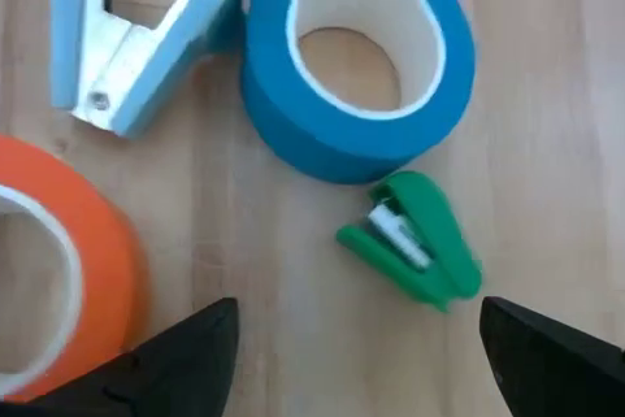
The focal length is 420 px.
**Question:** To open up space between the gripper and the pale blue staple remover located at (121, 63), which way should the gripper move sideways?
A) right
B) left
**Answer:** A) right

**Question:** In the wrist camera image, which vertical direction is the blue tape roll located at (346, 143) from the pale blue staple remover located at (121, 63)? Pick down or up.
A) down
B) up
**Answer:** A) down

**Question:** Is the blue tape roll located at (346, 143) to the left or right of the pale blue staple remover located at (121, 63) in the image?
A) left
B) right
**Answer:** B) right

